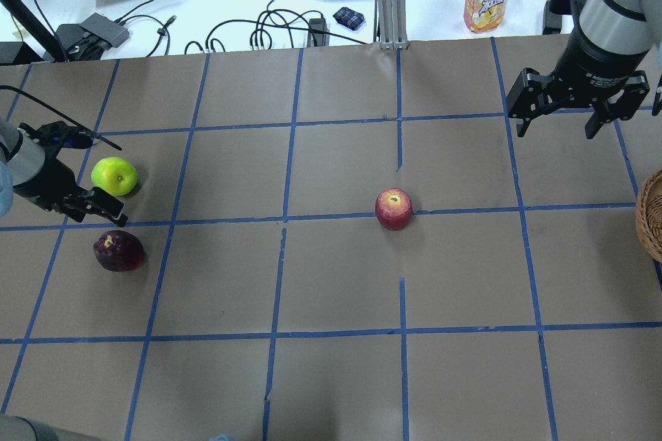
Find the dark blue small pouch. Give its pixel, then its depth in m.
(350, 19), 1.203 m
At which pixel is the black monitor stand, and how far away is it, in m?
(8, 53), 1.176 m
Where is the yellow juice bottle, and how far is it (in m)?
(480, 16), 1.136 m
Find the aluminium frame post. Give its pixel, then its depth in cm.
(390, 29), 100.8 cm
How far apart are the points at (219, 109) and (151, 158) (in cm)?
19.1
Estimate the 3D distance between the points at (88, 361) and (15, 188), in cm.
35.1
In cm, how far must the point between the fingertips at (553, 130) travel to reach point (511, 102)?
10.2
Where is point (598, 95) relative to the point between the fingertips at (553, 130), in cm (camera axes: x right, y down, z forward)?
0.1, -1.1, -12.4
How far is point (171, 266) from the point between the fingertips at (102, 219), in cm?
15.1
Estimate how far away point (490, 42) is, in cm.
106.0
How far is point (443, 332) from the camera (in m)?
0.777
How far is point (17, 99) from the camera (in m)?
1.084
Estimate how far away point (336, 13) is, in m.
1.220
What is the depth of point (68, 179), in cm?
66.9
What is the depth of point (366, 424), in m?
0.724
